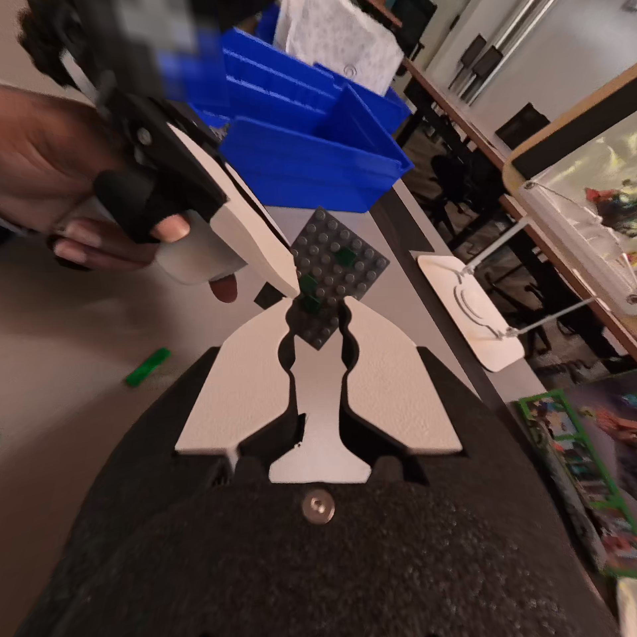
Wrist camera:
Between point (x=615, y=541) and point (x=470, y=397), the lens is nearest to point (x=470, y=397).
Of point (x=615, y=347) and point (x=0, y=243), the one nearer the lens is point (x=0, y=243).
Measured point to point, point (x=613, y=135) and point (x=470, y=397) are forty-nine centimetres apart.
The distance from the camera to point (x=613, y=135) comes out to thirty-four centimetres.
The distance of point (x=552, y=541) from point (x=615, y=541) is about forty-one centimetres.
Measured from the camera, point (x=54, y=292) is nineteen centimetres away.
The estimated distance from point (x=615, y=347) to point (x=54, y=292) is one hundred ninety-five centimetres.
